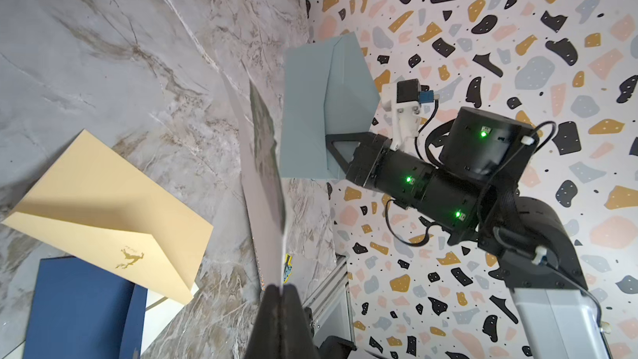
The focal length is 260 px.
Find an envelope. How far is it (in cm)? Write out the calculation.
Position in the image: (94, 209)
Endpoints: (42, 176), (204, 249)
Apparent size = √((204 - 42)² + (249 - 176)²) = 178 px
Real size ≈ 21.6 cm
Distance = focal length × real size / apparent size = 260 × 21.6 / 178 = 31.6 cm
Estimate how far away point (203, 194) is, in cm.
41.2
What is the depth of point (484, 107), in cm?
54.6
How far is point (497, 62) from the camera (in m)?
0.525
